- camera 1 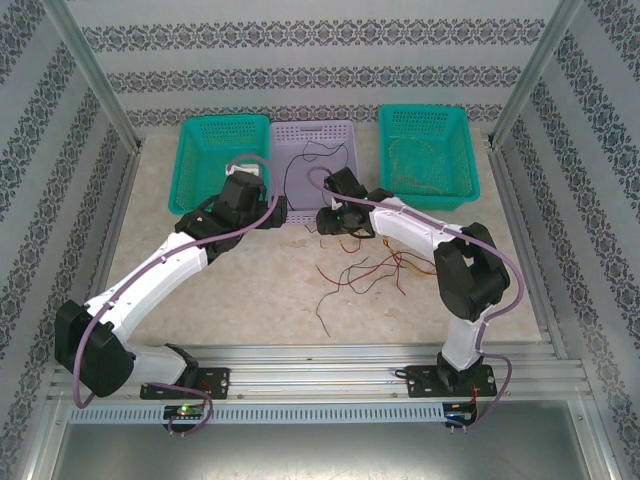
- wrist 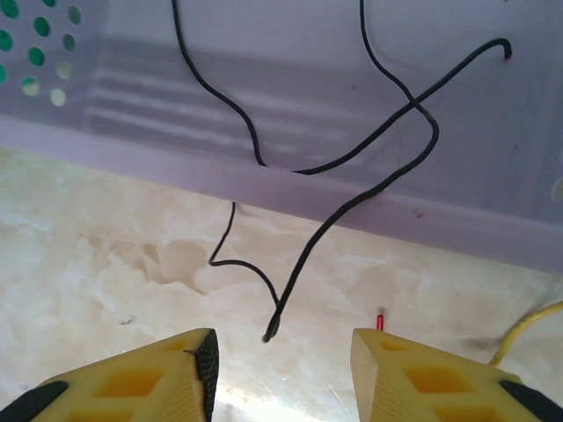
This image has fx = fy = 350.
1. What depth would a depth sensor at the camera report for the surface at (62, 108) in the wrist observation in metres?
It's 0.190 meters away.
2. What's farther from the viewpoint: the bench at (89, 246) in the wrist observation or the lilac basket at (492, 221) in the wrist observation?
The bench, I'd say.
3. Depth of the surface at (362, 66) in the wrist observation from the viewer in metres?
I'd estimate 0.167 meters.
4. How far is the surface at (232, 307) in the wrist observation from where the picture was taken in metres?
About 0.181 meters from the camera.
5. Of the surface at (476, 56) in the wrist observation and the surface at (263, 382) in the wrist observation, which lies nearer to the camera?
It looks like the surface at (476, 56) in the wrist observation is nearer.
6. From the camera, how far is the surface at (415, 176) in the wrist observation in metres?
I'd estimate 0.161 meters.
